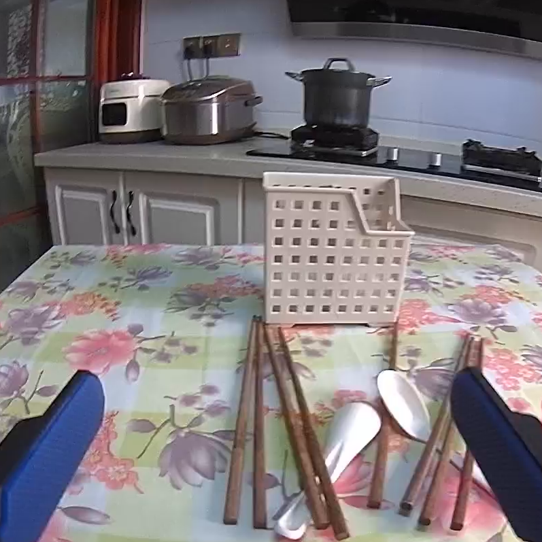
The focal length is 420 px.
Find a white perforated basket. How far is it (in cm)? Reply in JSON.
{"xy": [338, 239], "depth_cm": 40.0}
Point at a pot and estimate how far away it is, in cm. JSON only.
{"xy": [338, 95], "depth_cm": 103.9}
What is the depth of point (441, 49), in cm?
119.6
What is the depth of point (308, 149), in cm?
110.7
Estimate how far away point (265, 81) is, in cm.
146.6
